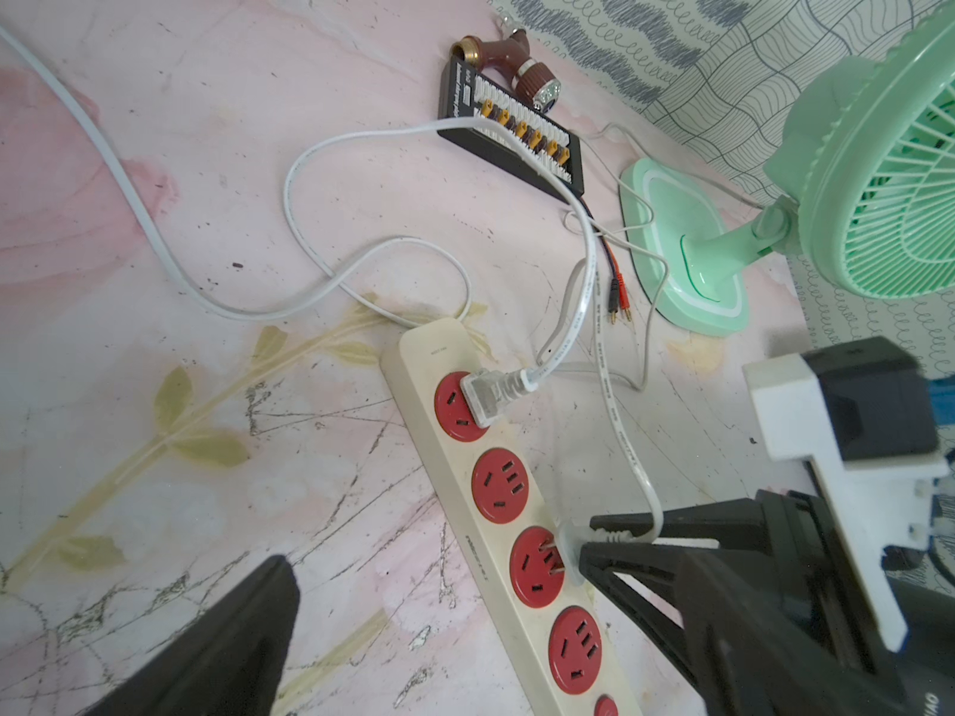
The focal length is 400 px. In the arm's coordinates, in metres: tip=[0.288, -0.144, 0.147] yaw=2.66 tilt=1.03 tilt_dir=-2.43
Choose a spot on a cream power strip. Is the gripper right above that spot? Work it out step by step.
Cream power strip: pixel (557, 647)
Spot straight below the gripper: (348, 566)
Error right in the picture ≈ 0.105 m
Error up in the picture ≈ -0.037 m
Picture right, in the arm's axes = (cos(yaw), sin(yaw)) = (cos(2.66), sin(2.66)) = (-0.886, 0.463)
Picture up, in the arm's axes = (-sin(yaw), cos(yaw)) = (-0.463, -0.886)
Move = error right · picture right + error up · picture up = 0.105 · (-0.886, 0.463) + (-0.037) · (-0.463, -0.886) = (-0.076, 0.081) m
New position = tip + move = (0.288, -0.144) + (-0.076, 0.081) = (0.212, -0.063) m
Distance to move = √((-0.076)² + 0.081²) = 0.111 m
Lined up (within 0.02 m)? 0.111 ≥ 0.02, so no
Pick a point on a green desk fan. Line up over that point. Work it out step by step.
Green desk fan: pixel (920, 172)
Spot straight below the gripper: (348, 566)
Error right in the picture ≈ 0.282 m
Error up in the picture ≈ 0.213 m
Picture right, in the arm's axes = (cos(yaw), sin(yaw)) = (cos(2.66), sin(2.66)) = (-0.886, 0.463)
Picture up, in the arm's axes = (-sin(yaw), cos(yaw)) = (-0.463, -0.886)
Move = error right · picture right + error up · picture up = 0.282 · (-0.886, 0.463) + 0.213 · (-0.463, -0.886) = (-0.348, -0.058) m
New position = tip + move = (0.288, -0.144) + (-0.348, -0.058) = (-0.060, -0.202) m
Distance to move = √((-0.348)² + (-0.058)²) = 0.353 m
Lined up to begin with (within 0.02 m)? 0.353 ≥ 0.02, so no
